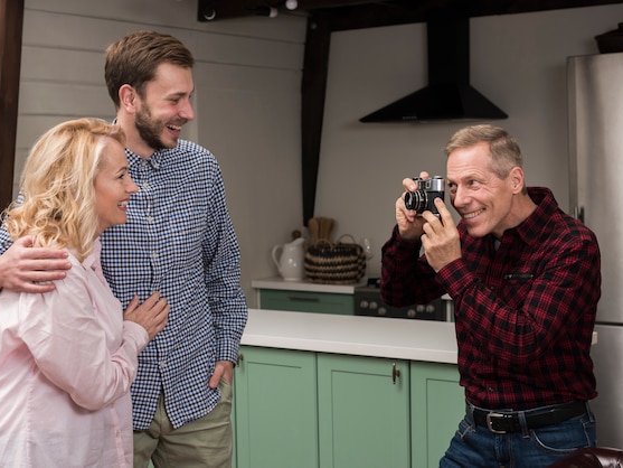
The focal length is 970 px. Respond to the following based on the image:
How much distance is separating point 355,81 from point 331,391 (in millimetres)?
3295

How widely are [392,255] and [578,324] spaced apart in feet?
1.73

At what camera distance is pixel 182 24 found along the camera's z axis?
18.0 feet

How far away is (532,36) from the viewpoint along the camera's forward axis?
5.68m

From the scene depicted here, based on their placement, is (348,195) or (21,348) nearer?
(21,348)

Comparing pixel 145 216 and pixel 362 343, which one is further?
pixel 362 343

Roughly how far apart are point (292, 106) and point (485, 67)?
129cm

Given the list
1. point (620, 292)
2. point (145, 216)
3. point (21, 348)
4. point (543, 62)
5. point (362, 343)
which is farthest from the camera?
point (543, 62)

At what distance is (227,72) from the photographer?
19.1 ft

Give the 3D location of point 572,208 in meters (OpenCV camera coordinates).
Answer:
(1.24, -0.12, 4.66)

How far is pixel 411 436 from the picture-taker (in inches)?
131

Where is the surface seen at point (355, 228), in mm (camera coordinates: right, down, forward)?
(287, -33, 6424)

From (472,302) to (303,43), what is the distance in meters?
4.43

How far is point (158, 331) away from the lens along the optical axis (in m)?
2.12

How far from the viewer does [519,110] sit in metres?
5.74

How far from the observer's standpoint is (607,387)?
4583 mm

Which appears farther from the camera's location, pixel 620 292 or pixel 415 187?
pixel 620 292

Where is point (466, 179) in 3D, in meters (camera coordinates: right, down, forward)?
(0.37, -0.13, 2.31)

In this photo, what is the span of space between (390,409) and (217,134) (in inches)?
110

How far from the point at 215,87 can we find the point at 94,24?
1.00 metres

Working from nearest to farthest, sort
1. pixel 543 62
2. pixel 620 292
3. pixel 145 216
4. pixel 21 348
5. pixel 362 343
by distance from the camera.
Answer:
pixel 21 348
pixel 145 216
pixel 362 343
pixel 620 292
pixel 543 62

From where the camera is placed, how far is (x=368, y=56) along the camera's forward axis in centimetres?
633

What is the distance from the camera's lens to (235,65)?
587 cm
